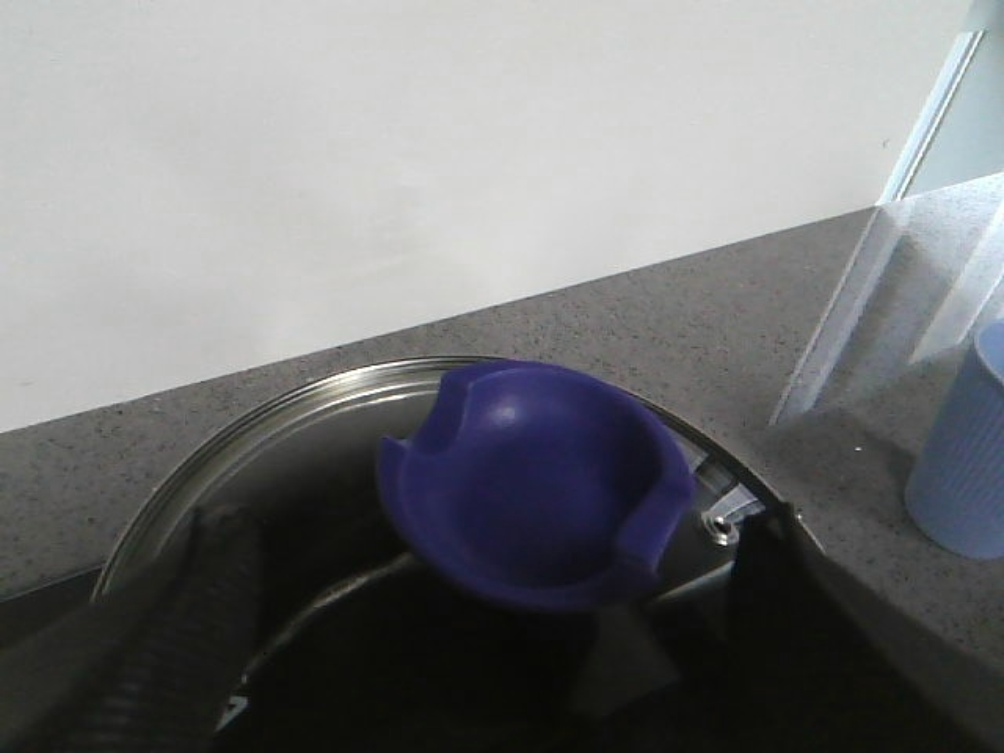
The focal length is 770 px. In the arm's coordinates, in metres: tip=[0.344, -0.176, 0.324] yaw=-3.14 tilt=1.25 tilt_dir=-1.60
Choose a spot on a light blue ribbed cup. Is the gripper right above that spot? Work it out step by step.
Light blue ribbed cup: at (957, 479)
Spot straight below the gripper: (492, 602)
Gap right in the image ≈ 0.251 m
Gap up in the image ≈ 0.191 m
Image right, in the arm's axes = (cos(yaw), sin(yaw)) = (cos(-3.14), sin(-3.14)) = (-1.000, -0.002)
Image up, in the arm's axes = (-sin(yaw), cos(yaw)) = (0.002, -1.000)
Move = gap right · image right + gap up · image up = 0.251 · (-1.000, -0.002) + 0.191 · (0.002, -1.000) = (-0.251, -0.192) m
Target = tip + move = (0.344, -0.176) + (-0.251, -0.192) = (0.093, -0.368) m
Length of the move = √((-0.251)² + (-0.192)²) = 0.316 m
Lined up (within 0.02 m)? 0.316 ≥ 0.02, so no
